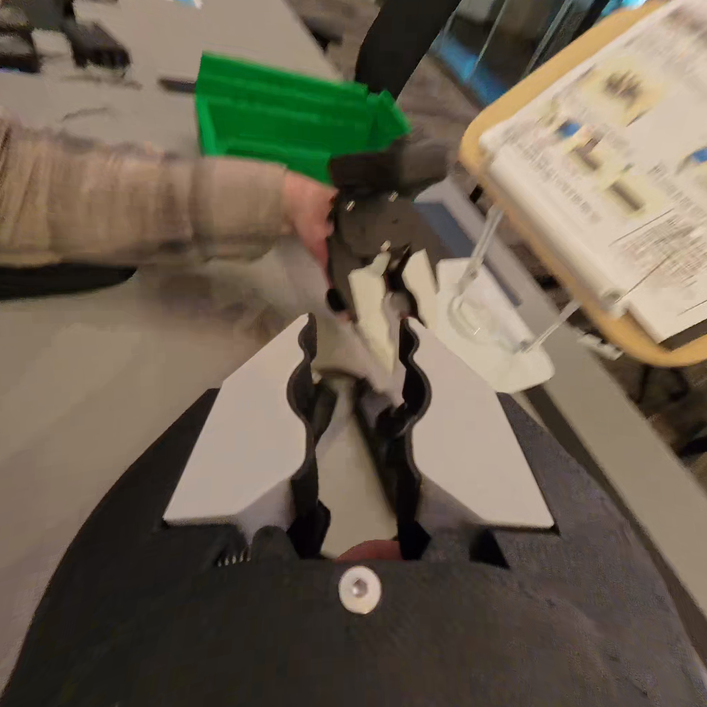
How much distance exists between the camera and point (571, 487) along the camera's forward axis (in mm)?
68

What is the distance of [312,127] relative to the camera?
57.2cm

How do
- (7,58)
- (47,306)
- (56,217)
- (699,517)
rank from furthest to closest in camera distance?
(7,58)
(699,517)
(47,306)
(56,217)

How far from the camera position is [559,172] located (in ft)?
1.134

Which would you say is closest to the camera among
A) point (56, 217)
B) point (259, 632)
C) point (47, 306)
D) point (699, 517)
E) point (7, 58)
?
point (259, 632)

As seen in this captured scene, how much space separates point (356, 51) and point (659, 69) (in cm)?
361.7

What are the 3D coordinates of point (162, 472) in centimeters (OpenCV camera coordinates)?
(-3.9, 2.4, 7.1)

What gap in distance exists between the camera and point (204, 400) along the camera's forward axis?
89mm

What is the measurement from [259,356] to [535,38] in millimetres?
5910

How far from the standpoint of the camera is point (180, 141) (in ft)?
1.665

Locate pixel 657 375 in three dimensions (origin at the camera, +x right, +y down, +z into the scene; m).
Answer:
(1.615, 0.118, 1.801)

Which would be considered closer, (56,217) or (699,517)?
(56,217)

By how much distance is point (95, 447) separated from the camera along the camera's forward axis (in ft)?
0.905

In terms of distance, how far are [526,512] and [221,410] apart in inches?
2.79

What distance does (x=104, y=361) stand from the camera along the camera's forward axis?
12.32 inches

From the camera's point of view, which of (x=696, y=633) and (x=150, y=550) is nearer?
(x=150, y=550)

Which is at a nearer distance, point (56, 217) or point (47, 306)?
point (56, 217)

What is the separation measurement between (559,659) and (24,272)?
1.431 feet

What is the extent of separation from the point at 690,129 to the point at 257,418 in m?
0.454

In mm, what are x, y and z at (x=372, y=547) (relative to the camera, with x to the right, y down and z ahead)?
(15, 160, 284)

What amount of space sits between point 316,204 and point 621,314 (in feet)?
0.939

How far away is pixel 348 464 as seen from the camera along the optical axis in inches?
12.95

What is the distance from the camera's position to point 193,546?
0.059 metres
